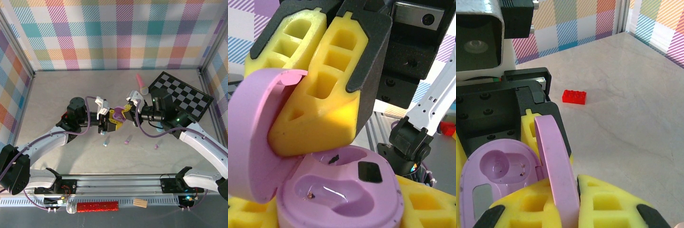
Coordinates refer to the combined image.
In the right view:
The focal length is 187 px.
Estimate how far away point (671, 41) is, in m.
0.620
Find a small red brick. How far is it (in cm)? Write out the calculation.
Location: (574, 96)
Edges: (561, 95), (586, 98)
Size in the image = sqrt((586 - 561)**2 + (98 - 95)**2) = 25 px
Physical size ~ 6.6 cm
Distance = focal length * physical size / size in the image = 187 * 6.6 / 25 = 49.4 cm
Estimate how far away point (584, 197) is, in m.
0.067
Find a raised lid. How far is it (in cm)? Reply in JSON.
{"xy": [555, 166], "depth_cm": 6.7}
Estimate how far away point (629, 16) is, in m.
0.757
